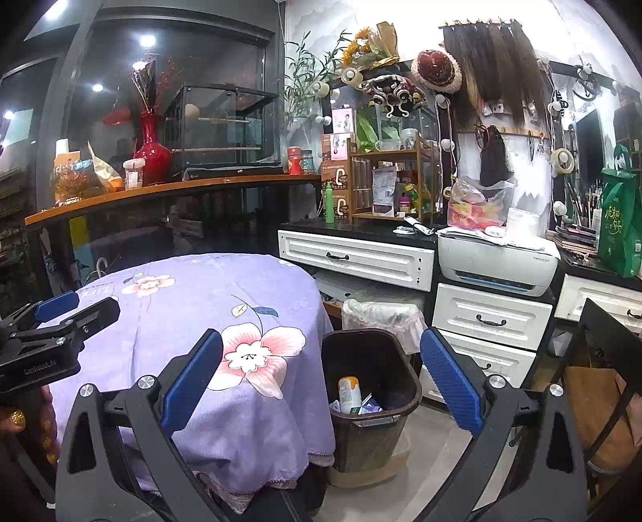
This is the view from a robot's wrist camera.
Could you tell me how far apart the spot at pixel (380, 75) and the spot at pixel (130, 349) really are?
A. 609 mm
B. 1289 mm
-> B
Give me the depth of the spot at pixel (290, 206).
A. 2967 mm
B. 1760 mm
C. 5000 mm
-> B
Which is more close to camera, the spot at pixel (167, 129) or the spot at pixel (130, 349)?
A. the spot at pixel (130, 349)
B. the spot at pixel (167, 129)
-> A
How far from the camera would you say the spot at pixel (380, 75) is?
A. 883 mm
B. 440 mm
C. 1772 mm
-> A
